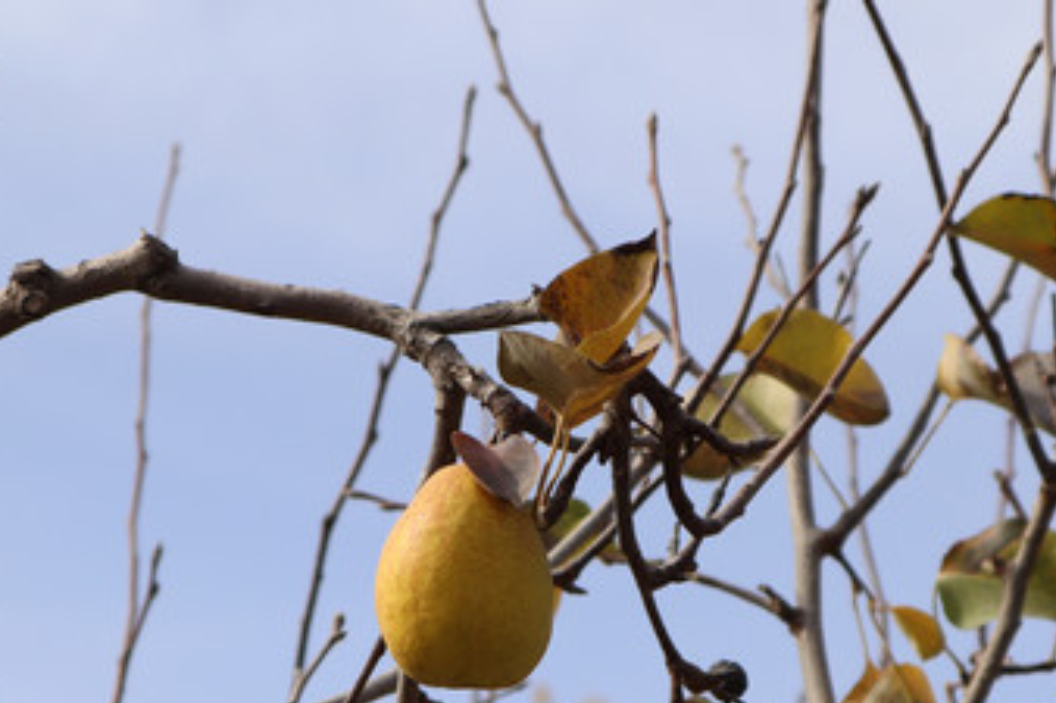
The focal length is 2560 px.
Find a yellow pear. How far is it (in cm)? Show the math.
Location: (463, 585)
Edge pixels: (448, 467), (476, 685)
Size in the image = sqrt((476 - 448)**2 + (685 - 467)**2) = 220 px
True size ~ 7.3 cm
Depth = focal length * true size / size in the image = 2560 * 7.3 / 220 = 84.9 cm
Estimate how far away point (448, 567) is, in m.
0.845
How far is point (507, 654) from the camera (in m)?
0.849
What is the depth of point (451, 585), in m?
0.844
